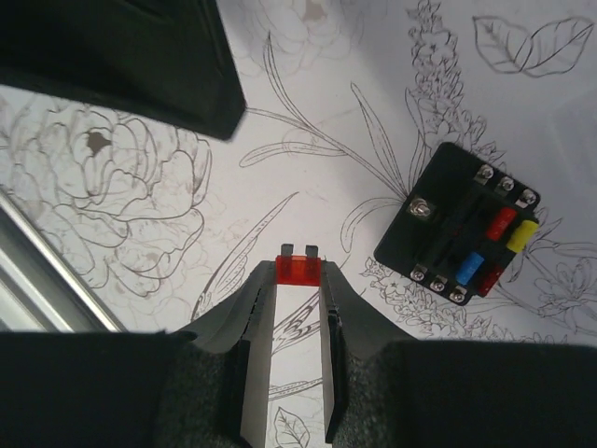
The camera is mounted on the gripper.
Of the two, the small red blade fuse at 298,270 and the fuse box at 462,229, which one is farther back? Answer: the fuse box
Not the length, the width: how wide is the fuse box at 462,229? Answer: approx. 2.8 inches
